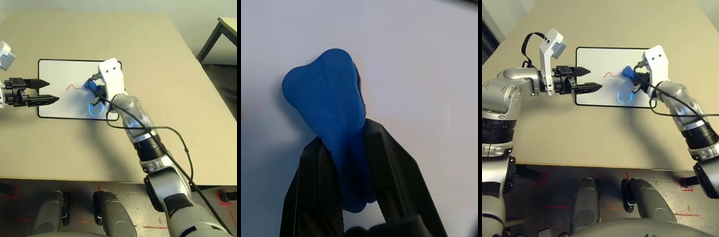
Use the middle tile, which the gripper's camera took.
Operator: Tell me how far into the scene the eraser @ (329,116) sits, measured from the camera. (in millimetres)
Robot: Roughly 123 mm from the viewpoint.
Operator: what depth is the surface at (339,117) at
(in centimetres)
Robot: Maybe 12.3 cm.
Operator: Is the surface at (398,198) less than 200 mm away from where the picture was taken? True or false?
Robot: True.
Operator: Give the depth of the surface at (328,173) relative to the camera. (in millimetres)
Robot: I'd estimate 109 mm.
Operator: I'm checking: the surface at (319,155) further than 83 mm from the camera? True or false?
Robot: True.
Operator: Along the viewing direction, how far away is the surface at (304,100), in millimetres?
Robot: About 125 mm from the camera.
